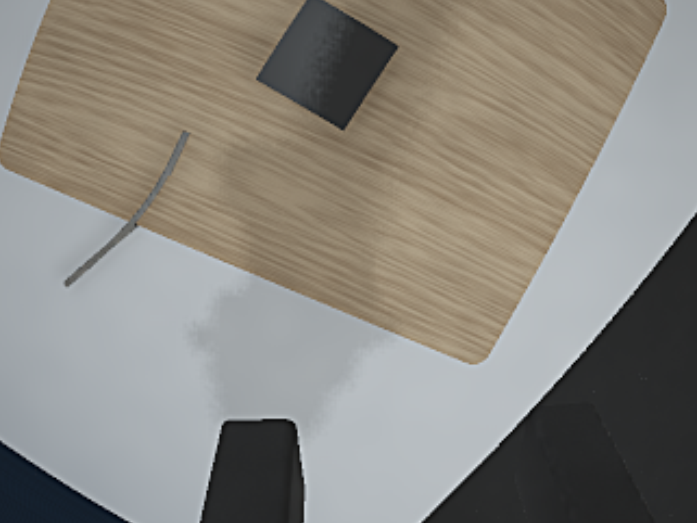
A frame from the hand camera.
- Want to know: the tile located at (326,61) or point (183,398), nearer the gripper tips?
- The tile located at (326,61) — that one's closer.
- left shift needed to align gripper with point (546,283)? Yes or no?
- No.
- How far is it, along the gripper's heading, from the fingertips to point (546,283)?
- Close to 27.1 cm.
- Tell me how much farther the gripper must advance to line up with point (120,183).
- Approximately 27.1 cm.
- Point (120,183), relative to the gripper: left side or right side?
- Pretty sure it's left.
